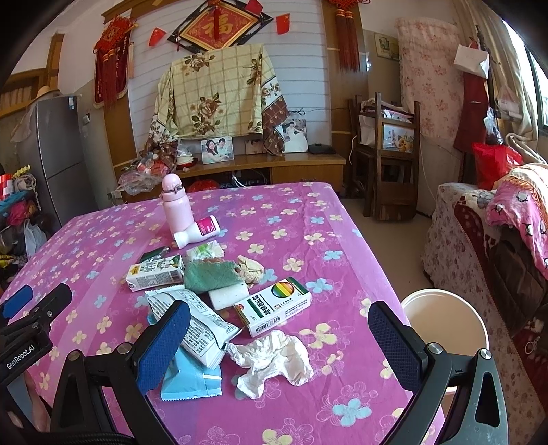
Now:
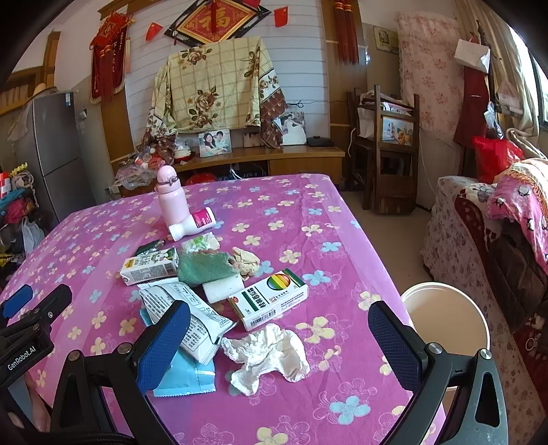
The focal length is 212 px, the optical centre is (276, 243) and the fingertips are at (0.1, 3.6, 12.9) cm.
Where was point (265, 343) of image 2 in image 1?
[271, 349]
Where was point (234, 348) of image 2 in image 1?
[240, 353]
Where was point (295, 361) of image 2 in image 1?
[299, 366]
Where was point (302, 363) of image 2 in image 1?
[306, 367]
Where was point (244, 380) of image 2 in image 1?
[249, 384]
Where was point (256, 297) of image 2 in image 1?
[261, 304]
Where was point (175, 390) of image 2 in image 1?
[182, 393]
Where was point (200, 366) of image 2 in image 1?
[208, 371]
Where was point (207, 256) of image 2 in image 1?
[214, 264]
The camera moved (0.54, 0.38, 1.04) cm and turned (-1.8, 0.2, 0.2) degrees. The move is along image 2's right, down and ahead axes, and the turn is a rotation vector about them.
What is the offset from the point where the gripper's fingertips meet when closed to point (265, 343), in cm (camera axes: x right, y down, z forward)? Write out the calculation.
In image 1: (271, 349)
Lens distortion: small
With the camera's turn undone = (271, 349) rotated by (1.8, -0.2, -0.2) degrees = (271, 341)
Shift in x = 271 - 265 = 6 px, too small to triangulate
Estimated depth: about 22.1 cm
Right of the camera: about -1.2 cm
Down from the camera: about 11.4 cm
Offset = (right, down, depth) - fingertips = (-1.2, 11.4, 22.1) - (0.1, 3.6, 12.9) = (-1.3, 7.8, 9.2) cm
Would closing now pinch that exact spot? no
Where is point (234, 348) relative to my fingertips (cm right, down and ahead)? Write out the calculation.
In image 1: (240, 353)
Lens distortion: too large to triangulate
Estimated depth: about 21.9 cm
Right of the camera: about -4.8 cm
Down from the camera: about 12.1 cm
Offset = (right, down, depth) - fingertips = (-4.8, 12.1, 21.9) - (0.1, 3.6, 12.9) = (-4.9, 8.5, 9.0) cm
Would closing now pinch that exact spot? no
